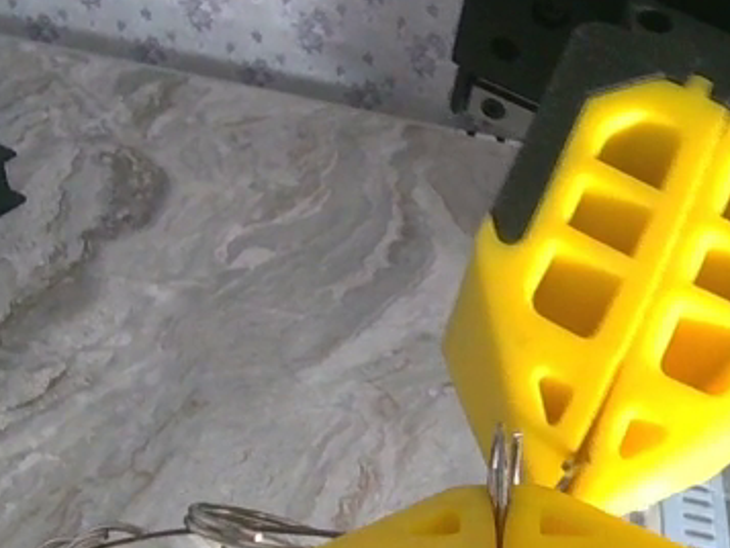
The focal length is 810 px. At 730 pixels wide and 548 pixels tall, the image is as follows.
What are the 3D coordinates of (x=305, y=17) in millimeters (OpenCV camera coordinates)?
(-58, -256, 803)

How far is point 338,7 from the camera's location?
2.578 feet

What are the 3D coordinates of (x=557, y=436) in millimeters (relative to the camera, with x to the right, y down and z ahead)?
(25, 21, 103)

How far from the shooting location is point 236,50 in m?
0.84

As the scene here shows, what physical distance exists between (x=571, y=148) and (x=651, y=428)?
4.1 cm

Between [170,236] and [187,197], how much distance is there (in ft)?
0.15

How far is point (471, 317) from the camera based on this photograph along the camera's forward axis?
0.12 metres

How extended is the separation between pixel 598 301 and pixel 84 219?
552 mm

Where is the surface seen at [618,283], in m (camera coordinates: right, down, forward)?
(0.035, 0.001, 0.108)

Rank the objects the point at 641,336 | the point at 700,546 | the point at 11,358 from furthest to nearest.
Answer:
the point at 11,358 > the point at 700,546 > the point at 641,336

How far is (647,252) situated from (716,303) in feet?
0.04

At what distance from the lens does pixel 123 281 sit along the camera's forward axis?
565 mm

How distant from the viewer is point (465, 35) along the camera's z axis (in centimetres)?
15.6

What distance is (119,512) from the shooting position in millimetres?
438

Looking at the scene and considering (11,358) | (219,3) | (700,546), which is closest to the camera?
(700,546)

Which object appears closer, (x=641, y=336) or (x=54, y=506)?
(x=641, y=336)

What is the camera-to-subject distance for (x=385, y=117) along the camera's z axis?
0.75m

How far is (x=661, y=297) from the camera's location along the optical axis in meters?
0.11

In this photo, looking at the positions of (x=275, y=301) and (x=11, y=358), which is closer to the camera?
(x=11, y=358)

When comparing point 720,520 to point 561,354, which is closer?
point 561,354

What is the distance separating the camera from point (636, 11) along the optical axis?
0.410 ft

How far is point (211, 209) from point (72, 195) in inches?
3.97

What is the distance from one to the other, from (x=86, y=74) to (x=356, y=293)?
14.54 inches
